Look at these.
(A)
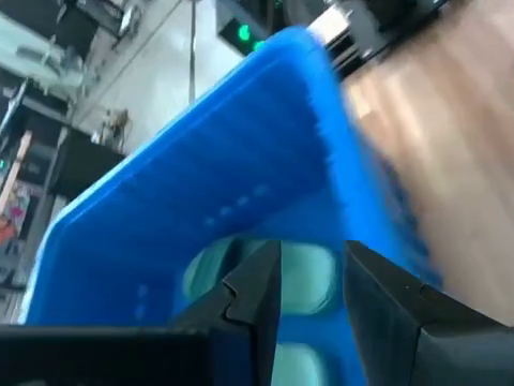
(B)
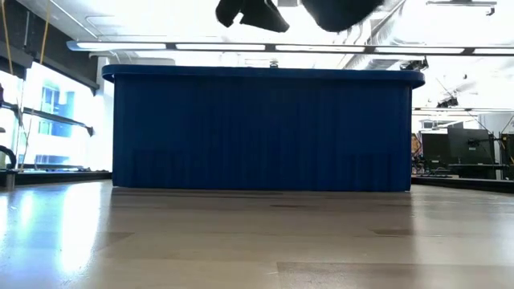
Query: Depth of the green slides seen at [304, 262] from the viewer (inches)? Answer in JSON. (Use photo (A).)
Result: {"result_in": 15.9}
